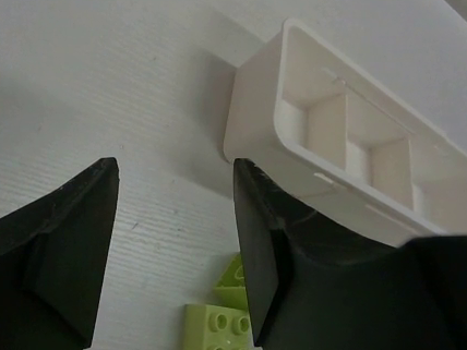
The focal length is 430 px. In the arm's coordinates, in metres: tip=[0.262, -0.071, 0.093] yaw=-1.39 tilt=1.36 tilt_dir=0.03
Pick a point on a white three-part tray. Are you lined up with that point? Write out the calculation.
White three-part tray: pixel (334, 139)
Where the gripper would land if lowered vertically: (82, 215)
Offset right in the picture ≈ 0.176 m
Offset up in the picture ≈ 0.071 m
Picture right, in the arm's axes = (cos(yaw), sin(yaw)) = (cos(-1.39), sin(-1.39)) = (0.180, -0.984)
Picture up, in the arm's axes = (-sin(yaw), cos(yaw)) = (0.984, 0.180)
Move = offset right * picture right + offset up * picture up = 0.176 * (0.180, -0.984) + 0.071 * (0.984, 0.180) = (0.102, -0.160) m
Goal = tip + move = (0.262, -0.071) + (0.102, -0.160) = (0.364, -0.231) m
Distance to move = sqrt(0.102^2 + (-0.160)^2) = 0.190 m
Lined up (within 0.02 m)? 0.190 >= 0.02, so no
